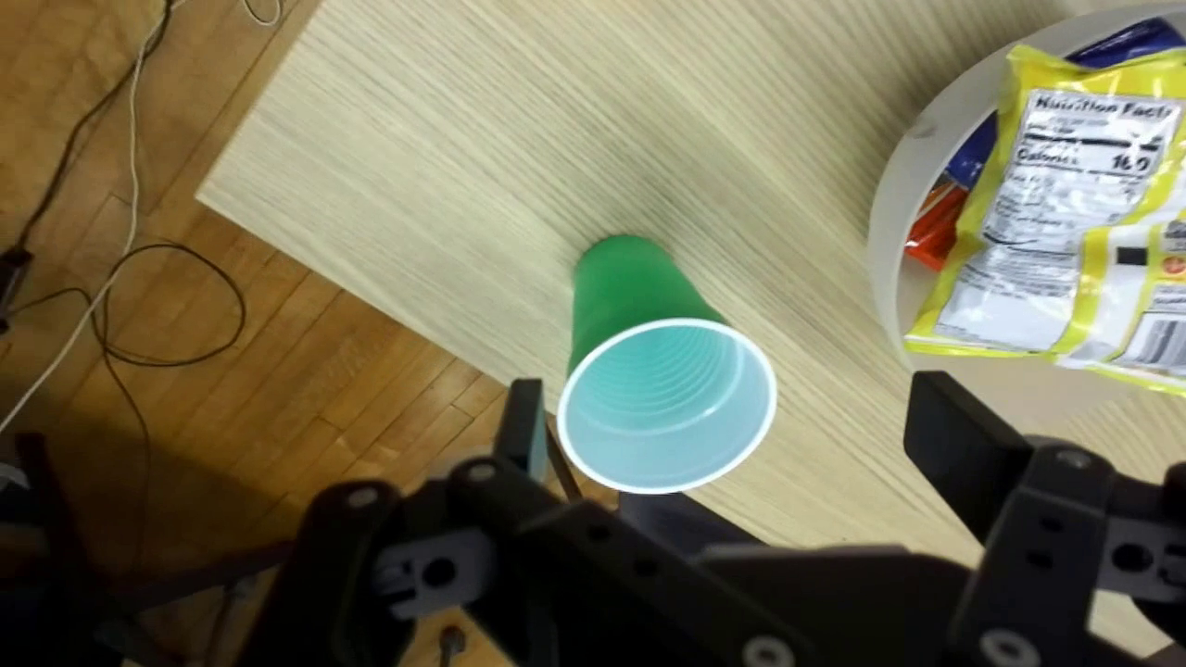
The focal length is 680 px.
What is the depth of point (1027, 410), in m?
0.356
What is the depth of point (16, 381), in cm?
117.7
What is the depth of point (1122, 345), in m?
0.289
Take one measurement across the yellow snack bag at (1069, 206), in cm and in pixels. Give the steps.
Real size: about 13.0 cm
Edges: (1015, 354), (1122, 63)
Size in the image = sqrt((1122 - 1015)^2 + (354 - 63)^2) = 310 px
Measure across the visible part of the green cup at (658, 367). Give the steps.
Real size: about 8.5 cm
Edges: (571, 356), (776, 382)
Size in the image = sqrt((776 - 571)^2 + (382 - 356)^2) = 207 px
